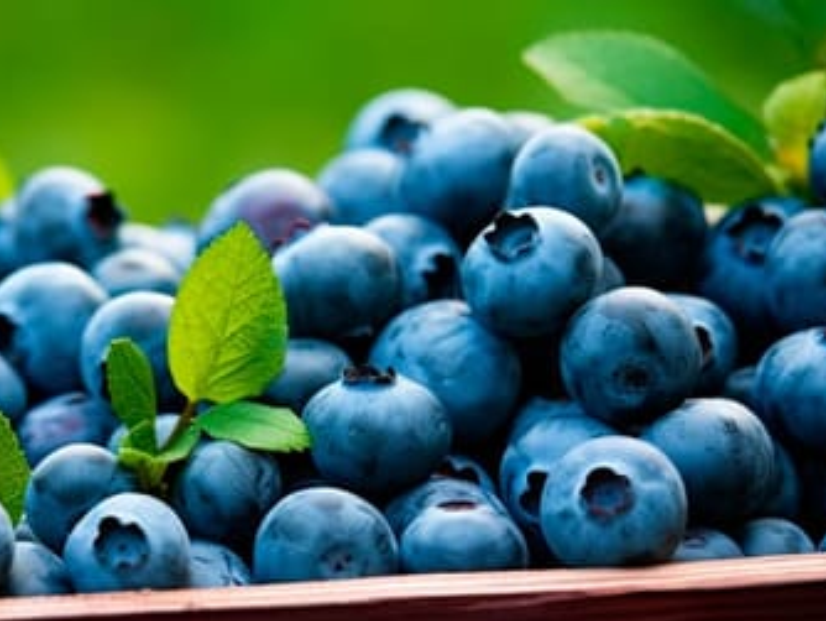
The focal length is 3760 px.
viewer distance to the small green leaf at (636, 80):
42 centimetres
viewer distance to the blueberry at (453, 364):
37 centimetres
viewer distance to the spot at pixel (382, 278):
39 centimetres
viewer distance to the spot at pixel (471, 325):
38 centimetres
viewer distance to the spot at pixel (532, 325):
37 centimetres
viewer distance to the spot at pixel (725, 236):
40 centimetres
